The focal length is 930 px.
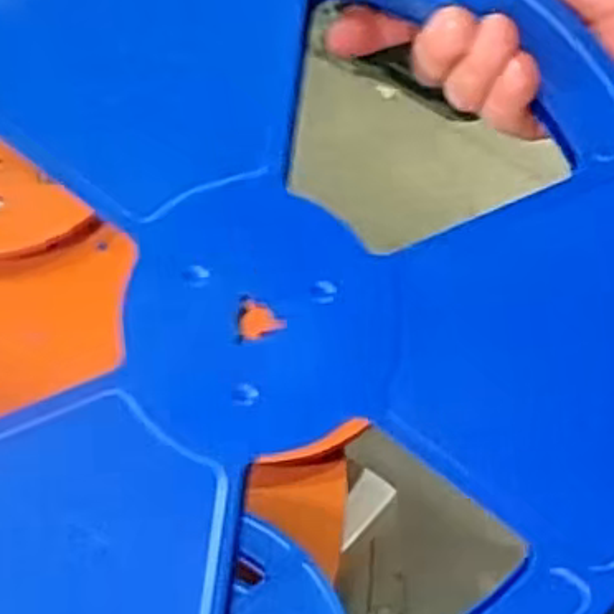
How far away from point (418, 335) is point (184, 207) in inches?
4.00

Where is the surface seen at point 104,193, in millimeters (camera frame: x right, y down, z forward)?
(-76, -42, 366)

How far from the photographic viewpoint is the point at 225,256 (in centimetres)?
35.7

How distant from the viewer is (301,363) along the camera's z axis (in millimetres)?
348

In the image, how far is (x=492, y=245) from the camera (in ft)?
1.144

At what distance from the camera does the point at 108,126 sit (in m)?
0.373

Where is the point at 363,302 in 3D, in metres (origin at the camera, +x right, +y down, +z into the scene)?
(0.022, -0.001, 0.348)

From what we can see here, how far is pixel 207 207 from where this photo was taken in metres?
0.360

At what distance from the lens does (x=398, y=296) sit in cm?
34.9

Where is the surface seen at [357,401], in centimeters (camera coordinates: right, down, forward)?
(2.0, 3.6, 34.6)

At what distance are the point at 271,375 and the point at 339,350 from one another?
0.027 m

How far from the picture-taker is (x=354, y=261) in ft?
1.150

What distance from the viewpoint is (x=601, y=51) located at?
1.156 feet

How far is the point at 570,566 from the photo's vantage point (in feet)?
1.072
